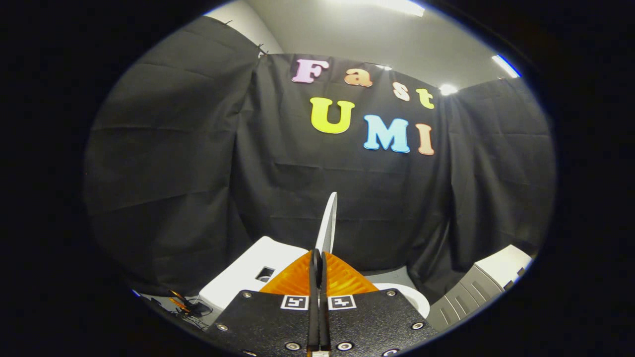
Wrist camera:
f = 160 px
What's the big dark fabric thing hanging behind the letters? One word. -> Curtain
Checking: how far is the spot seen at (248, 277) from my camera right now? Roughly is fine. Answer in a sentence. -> The range from the camera to the spot seen at (248, 277) is 29 centimetres.
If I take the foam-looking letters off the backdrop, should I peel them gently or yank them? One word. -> Gently
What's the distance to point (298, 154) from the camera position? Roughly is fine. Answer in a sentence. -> Point (298, 154) sits 101 centimetres from the camera.
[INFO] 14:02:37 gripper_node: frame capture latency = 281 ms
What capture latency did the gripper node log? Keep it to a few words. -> 281 ms
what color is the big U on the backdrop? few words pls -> Bright yellow
